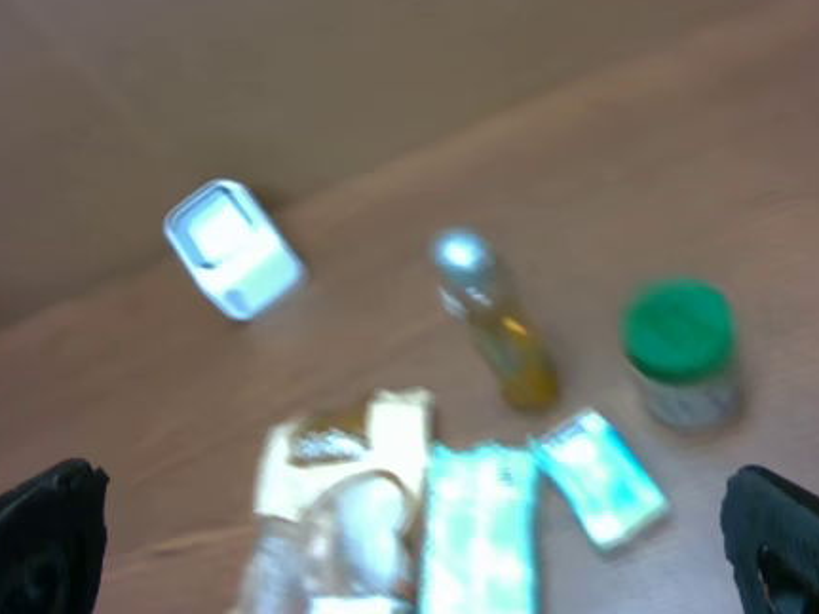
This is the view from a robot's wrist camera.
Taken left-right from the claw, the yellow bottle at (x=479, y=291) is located 2.8 cm right.
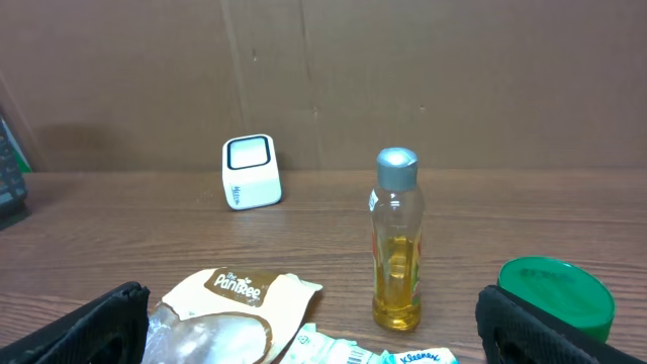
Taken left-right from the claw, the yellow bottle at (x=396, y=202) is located 5.7 cm right.
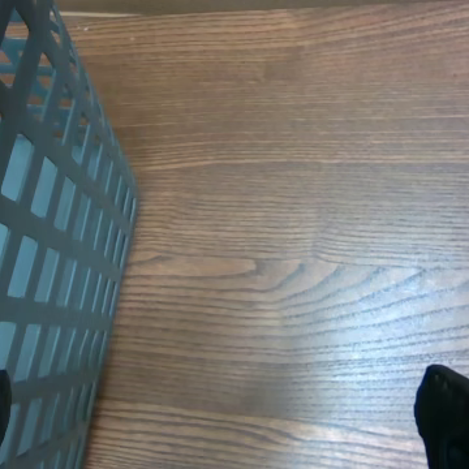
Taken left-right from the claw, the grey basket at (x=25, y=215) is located 7.2 cm left.
